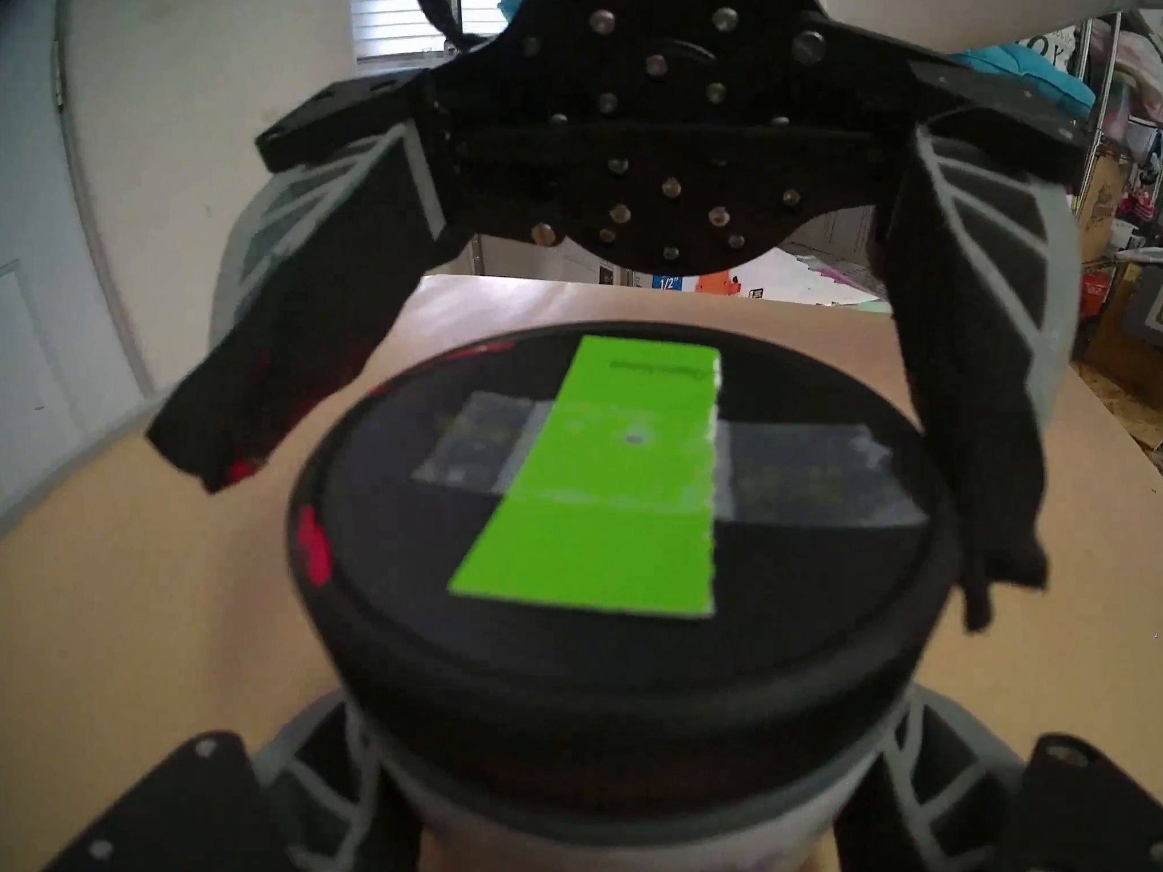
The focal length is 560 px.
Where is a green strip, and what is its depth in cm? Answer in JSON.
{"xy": [601, 522], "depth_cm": 5.8}
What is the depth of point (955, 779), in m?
0.073
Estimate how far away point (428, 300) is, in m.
0.372
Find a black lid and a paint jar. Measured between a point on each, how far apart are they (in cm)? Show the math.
Black lid: at (580, 710), depth ≈ 4.5 cm
Paint jar: at (626, 778), depth ≈ 4.7 cm
Gap in the image plane ≈ 0.8 cm
Depth gap = 4.7 - 4.5 = 0.2 cm
Straight-line distance = √(gap in the image plane² + depth gap²) = √(0.8² + 0.2²) = 0.8 cm
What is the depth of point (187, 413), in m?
0.065
